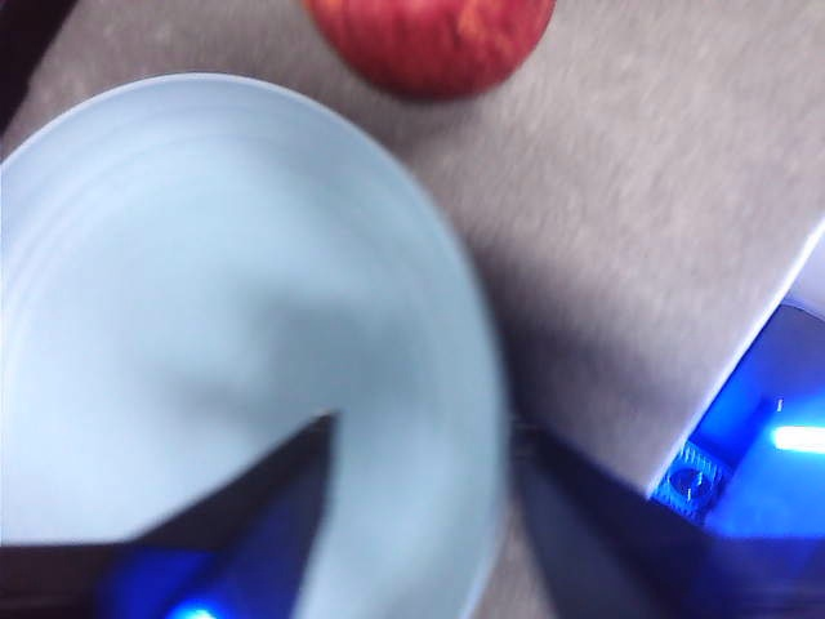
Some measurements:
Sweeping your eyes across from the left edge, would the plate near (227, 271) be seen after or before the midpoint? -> before
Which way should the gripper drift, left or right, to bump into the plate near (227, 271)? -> left
